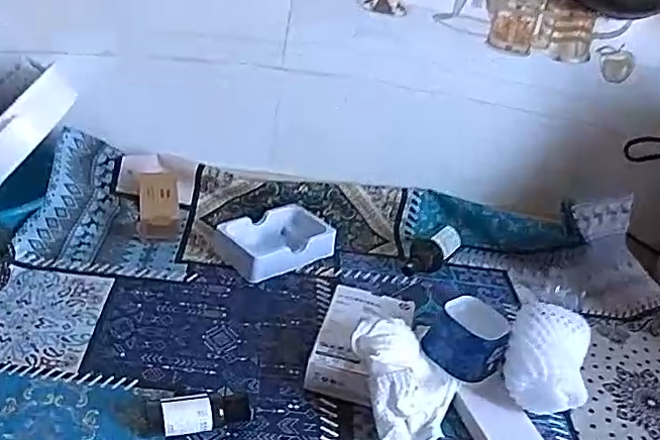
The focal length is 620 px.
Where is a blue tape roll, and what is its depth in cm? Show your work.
Position in the image: (468, 337)
Edges: (435, 316), (502, 361)
Size in pixels = √((502 − 435)² + (361 − 316)²) = 81 px
Physical size ≈ 6.6 cm
Depth = focal length × physical size / size in pixels = 620 × 6.6 / 81 = 50.5 cm
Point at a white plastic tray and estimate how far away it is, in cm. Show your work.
Position in the image: (277, 241)
Edges: (220, 258), (330, 224)
Size in pixels = √((330 − 220)² + (258 − 224)²) = 115 px
Physical size ≈ 12.2 cm
Depth = focal length × physical size / size in pixels = 620 × 12.2 / 115 = 65.8 cm
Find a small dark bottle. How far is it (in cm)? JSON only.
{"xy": [196, 413], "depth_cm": 41.8}
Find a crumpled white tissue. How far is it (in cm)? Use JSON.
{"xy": [408, 382], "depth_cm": 44.3}
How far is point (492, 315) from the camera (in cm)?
50.5
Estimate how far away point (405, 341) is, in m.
0.474
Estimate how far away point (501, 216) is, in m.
0.685
